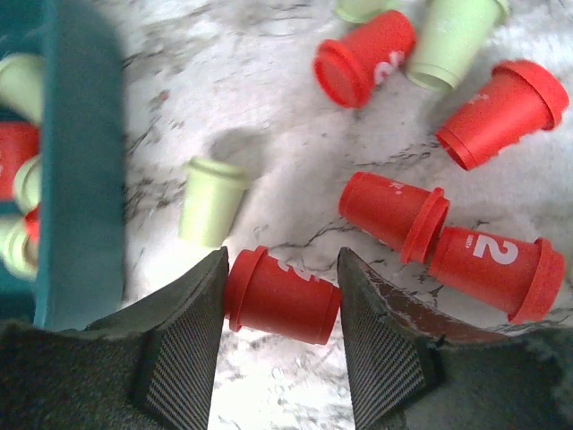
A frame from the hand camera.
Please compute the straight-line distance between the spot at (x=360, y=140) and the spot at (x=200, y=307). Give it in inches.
5.0

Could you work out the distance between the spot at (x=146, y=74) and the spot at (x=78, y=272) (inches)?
5.2

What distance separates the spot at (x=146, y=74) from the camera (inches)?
8.8

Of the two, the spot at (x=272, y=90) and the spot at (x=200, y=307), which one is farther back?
spot at (x=272, y=90)

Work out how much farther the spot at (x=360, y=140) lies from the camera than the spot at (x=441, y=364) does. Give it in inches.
5.4

